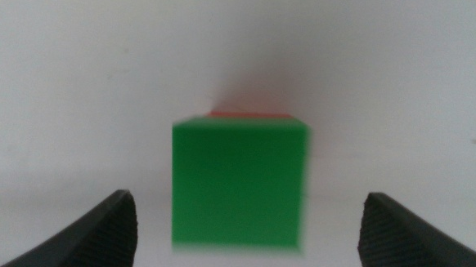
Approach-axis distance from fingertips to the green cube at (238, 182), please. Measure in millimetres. ~14mm
